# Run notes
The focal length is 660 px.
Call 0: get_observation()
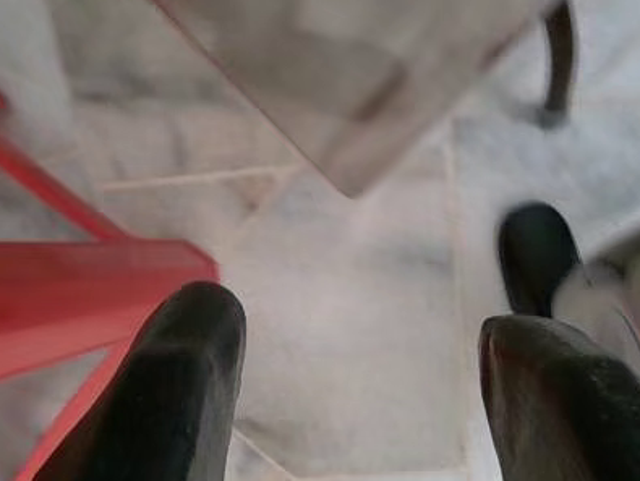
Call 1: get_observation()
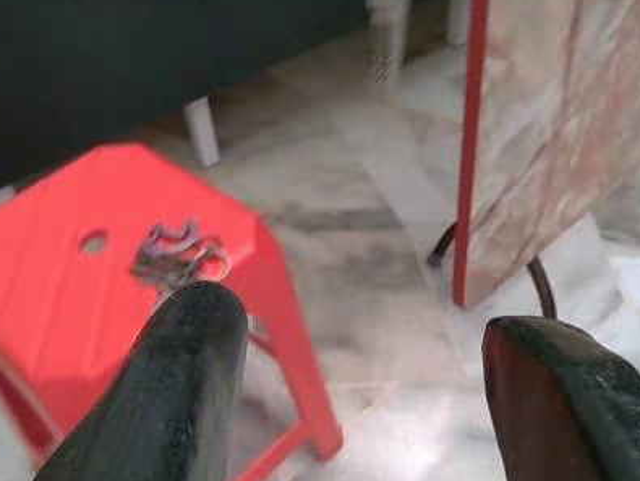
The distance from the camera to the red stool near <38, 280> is 0.628 m.
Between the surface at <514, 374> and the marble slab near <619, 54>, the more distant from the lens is the marble slab near <619, 54>.
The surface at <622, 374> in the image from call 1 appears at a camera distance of 0.073 m.
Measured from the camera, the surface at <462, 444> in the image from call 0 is 0.632 m away.
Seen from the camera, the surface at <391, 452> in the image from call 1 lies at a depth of 0.948 m.
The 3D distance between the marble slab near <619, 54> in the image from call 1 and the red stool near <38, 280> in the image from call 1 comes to 0.679 m.
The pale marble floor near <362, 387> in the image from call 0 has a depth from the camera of 0.644 m.
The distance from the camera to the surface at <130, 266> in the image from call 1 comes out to 0.633 m.
